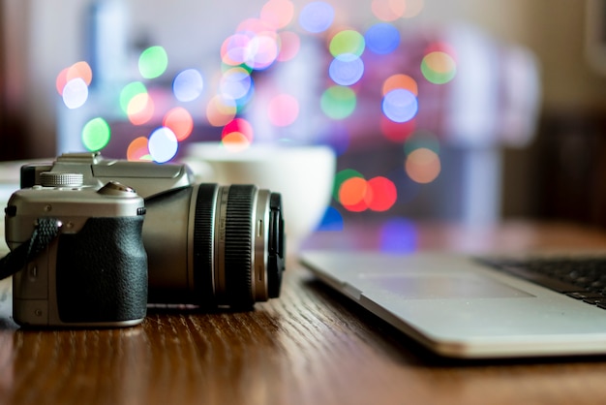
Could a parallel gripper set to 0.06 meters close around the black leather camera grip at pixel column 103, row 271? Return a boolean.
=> true
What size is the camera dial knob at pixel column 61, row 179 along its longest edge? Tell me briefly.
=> Around 0.022 meters long.
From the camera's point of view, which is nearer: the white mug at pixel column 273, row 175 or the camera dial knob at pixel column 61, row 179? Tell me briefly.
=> Should be the camera dial knob.
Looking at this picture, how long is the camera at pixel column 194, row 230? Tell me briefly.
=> 0.149 meters end to end.
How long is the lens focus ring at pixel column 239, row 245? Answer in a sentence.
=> It's about 0.064 meters long.
